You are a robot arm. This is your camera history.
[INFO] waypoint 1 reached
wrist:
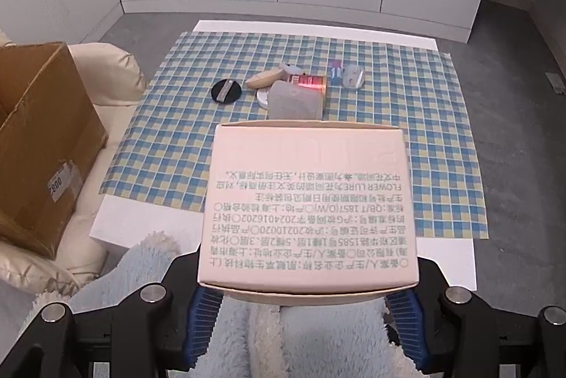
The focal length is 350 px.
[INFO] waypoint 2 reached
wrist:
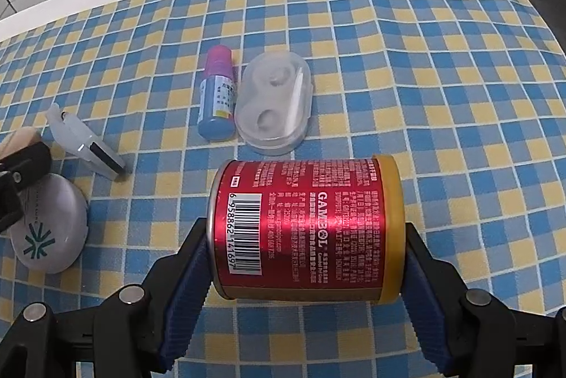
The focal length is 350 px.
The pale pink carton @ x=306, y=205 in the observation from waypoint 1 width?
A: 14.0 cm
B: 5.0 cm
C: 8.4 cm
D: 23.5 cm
B
